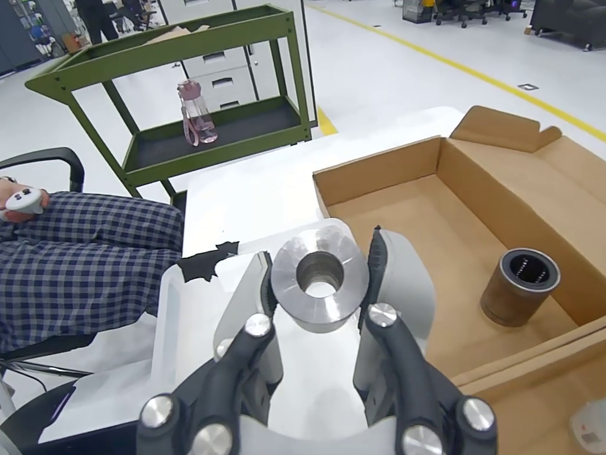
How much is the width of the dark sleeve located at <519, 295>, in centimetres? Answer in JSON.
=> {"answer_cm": 5.3}
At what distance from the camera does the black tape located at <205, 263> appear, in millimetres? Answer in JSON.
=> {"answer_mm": 291}
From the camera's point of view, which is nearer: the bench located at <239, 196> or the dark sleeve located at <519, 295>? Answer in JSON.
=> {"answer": "dark sleeve"}
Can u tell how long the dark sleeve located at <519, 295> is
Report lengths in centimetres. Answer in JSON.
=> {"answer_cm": 8.5}
